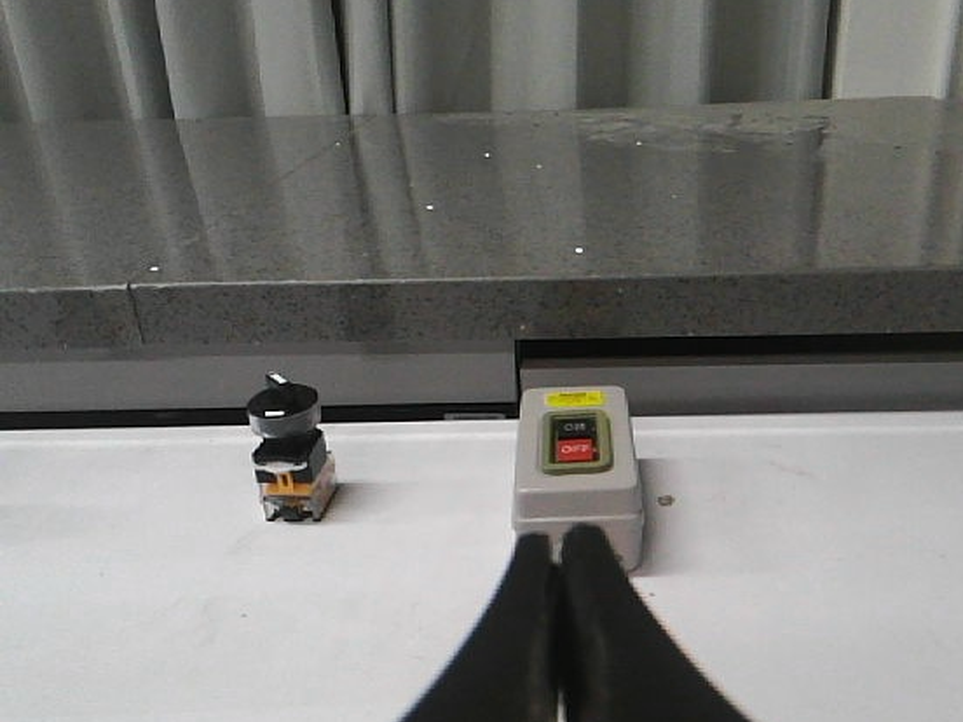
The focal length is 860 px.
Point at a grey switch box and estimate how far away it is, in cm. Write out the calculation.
Pixel: (576, 450)
Edges: (515, 477), (637, 477)
Size in pixels = 637 − 515 = 122 px
Actual size ≈ 5.5 cm
Depth = focal length × actual size / size in pixels = 860 × 5.5 / 122 = 38.8 cm
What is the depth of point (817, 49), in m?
1.036
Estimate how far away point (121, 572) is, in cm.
41.5
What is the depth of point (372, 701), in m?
0.339
